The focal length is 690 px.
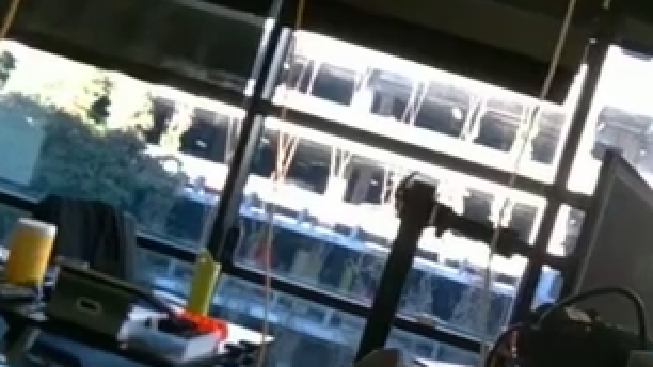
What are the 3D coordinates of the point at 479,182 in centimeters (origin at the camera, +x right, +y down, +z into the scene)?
(78.8, -0.8, 350.4)

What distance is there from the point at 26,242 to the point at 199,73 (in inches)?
65.86

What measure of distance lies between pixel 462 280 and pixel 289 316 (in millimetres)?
928

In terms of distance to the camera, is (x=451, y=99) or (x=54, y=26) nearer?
(x=451, y=99)

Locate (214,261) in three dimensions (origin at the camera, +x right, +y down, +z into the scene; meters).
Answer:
(-0.414, 0.303, 2.737)

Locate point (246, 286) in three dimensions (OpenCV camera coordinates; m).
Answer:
(-0.407, 0.551, 3.737)

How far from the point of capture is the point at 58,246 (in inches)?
124.60

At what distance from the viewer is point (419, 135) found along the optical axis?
3601 mm

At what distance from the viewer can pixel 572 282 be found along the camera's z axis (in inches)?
39.25

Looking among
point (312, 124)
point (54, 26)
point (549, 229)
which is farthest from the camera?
point (54, 26)

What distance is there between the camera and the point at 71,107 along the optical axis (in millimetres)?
4103

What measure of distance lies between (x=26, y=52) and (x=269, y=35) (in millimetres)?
1367

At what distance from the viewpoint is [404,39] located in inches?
143.47

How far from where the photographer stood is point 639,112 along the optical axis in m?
3.357

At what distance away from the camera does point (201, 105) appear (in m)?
3.913

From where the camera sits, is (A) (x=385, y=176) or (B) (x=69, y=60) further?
(B) (x=69, y=60)

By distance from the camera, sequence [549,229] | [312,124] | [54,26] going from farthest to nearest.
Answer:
[54,26]
[312,124]
[549,229]

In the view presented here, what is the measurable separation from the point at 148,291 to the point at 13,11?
259.5 centimetres

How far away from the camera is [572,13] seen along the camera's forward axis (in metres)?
3.327

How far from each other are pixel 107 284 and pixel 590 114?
7.965 ft

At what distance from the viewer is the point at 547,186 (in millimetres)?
3407

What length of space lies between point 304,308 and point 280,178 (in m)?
0.696
